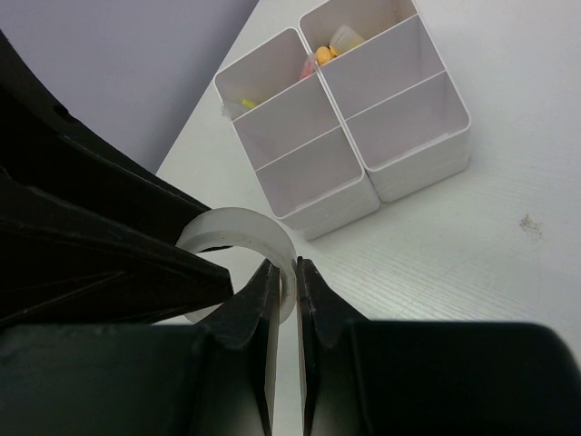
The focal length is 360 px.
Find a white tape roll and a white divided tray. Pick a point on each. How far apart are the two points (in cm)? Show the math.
White tape roll: at (227, 226), depth ≈ 13.1 cm
White divided tray: at (369, 129), depth ≈ 32.8 cm
Offset in the image plane ≈ 12.8 cm
Depth offset = 32.8 - 13.1 = 19.7 cm
Distance = √(offset in the image plane² + depth offset²) = √(12.8² + 19.7²) = 23.5 cm
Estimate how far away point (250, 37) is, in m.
0.579
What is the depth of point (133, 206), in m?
0.141
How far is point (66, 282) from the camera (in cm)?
10.7
